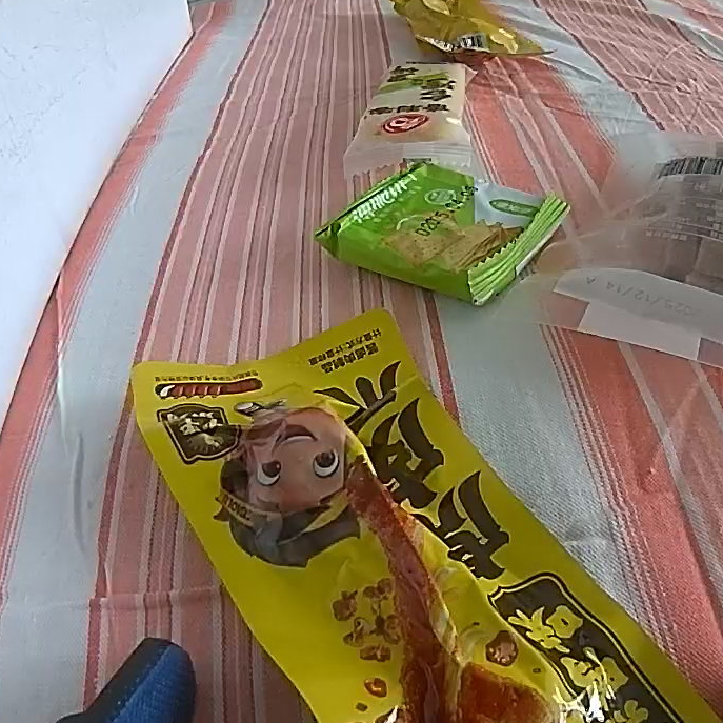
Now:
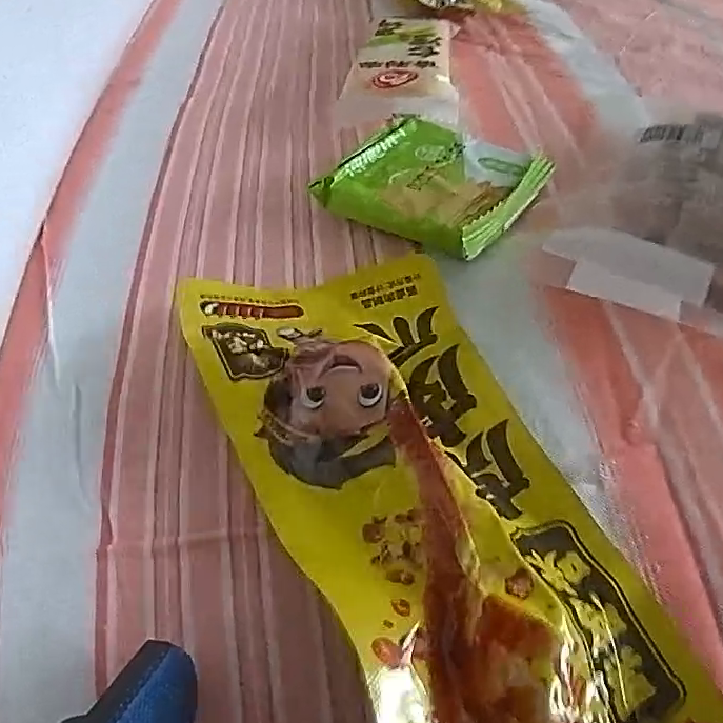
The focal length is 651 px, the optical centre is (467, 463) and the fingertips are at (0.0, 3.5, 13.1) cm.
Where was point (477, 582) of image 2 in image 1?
[455, 653]
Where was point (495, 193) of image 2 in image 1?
[505, 234]
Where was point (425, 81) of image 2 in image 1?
[436, 125]
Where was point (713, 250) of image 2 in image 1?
out of view
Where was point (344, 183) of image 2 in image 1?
[351, 230]
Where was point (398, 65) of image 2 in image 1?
[409, 110]
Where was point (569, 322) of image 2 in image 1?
[583, 366]
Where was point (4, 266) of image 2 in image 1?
[19, 316]
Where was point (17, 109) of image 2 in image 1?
[31, 162]
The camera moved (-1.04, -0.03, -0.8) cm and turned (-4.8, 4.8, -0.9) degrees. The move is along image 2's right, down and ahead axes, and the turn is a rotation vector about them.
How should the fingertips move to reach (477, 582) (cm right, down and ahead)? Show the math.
Match in image 1: (455, 653)
Lens distortion: small
Corrected for the turn = (455, 653) rotated by (4.8, -4.8, 0.9) degrees = (398, 595)
Shift in x = 398 − 477 = -79 px
Pixels from centre = 398 − 467 = -69 px
Depth = (focal length × move right − pixels from centre × move ahead) ÷ shift = (651 × (-1.04) − (-69) × (-0.8)) ÷ (-79) = (-677.04 − 55.2) ÷ (-79) = -732.24 ÷ (-79) = 9.3 cm
Right of the camera = (x − centre x) × depth ÷ focal length = (477 − 467) × 9.3 ÷ 651 = 0.1 cm
Down from the camera = (y − centre y) × depth ÷ focal length = (582 − 463) × 9.3 ÷ 651 = 1.7 cm
Offset = (right, down, depth) − fingertips = (0.1, 1.7, 9.3) − (0.0, 3.5, 13.1) = (0.1, -1.8, -3.8) cm
If I closed now, would that point be between the fingertips? no
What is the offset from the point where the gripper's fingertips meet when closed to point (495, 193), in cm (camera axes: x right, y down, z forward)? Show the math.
Match in image 1: (505, 234)
Lens distortion: noticeable, but triangulation still works here
Corrected for the turn = (505, 234) rotated by (4.8, -4.8, 0.9) degrees = (455, 171)
Shift in x = 455 − 495 = -40 px
Pixels from centre = 455 − 467 = -12 px
Depth = (focal length × move right − pixels from centre × move ahead) ÷ shift = (651 × (-1.04) − (-12) × (-0.8)) ÷ (-40) = (-677.04 − 9.6) ÷ (-40) = -686.64 ÷ (-40) = 17.2 cm
Right of the camera ≈ 0.8 cm
Down from the camera ≈ -7.6 cm
Offset = (right, down, depth) − fingertips = (0.8, -7.6, 17.2) − (0.0, 3.5, 13.1) = (0.8, -11.1, 4.1) cm
If I closed now, would that point be between the fingertips? no
